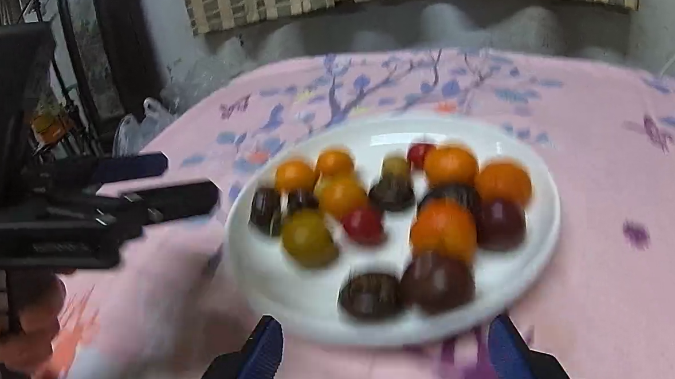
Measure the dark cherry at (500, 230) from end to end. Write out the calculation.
Real span ≈ 3.3 cm
Endpoints: (500, 199), (500, 251)
Apparent span = 251 - 199 = 52 px
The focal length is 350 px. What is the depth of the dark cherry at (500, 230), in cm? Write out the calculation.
Distance from the camera = focal length × real span / apparent span = 350 × 3.3 / 52 = 22.2 cm
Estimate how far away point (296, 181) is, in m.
0.280
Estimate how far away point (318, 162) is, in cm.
30.6
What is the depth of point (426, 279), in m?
0.181
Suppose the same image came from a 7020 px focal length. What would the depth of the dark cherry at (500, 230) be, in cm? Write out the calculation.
Distance from the camera = focal length × real span / apparent span = 7020 × 3.3 / 52 = 445.5 cm
